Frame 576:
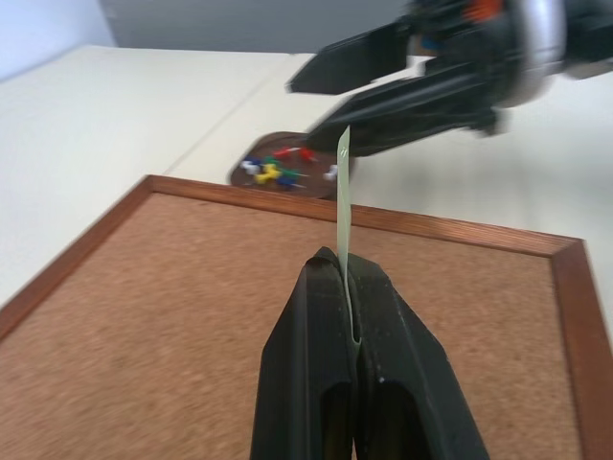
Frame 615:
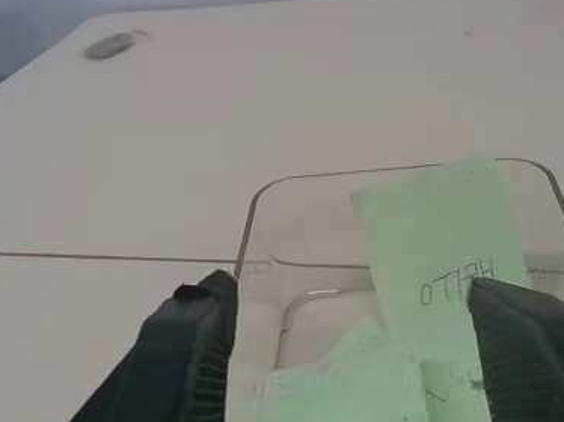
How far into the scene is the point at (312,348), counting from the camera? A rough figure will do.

22 centimeters

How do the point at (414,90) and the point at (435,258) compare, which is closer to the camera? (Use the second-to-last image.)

the point at (414,90)

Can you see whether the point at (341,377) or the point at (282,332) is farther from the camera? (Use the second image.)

the point at (282,332)

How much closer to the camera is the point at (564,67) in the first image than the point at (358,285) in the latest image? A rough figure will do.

9 centimeters

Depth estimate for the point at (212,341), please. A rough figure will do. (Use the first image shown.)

18 centimeters

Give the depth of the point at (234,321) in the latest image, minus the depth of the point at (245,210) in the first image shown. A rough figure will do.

-16 centimeters

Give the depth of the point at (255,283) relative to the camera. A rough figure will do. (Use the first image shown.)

20 centimeters

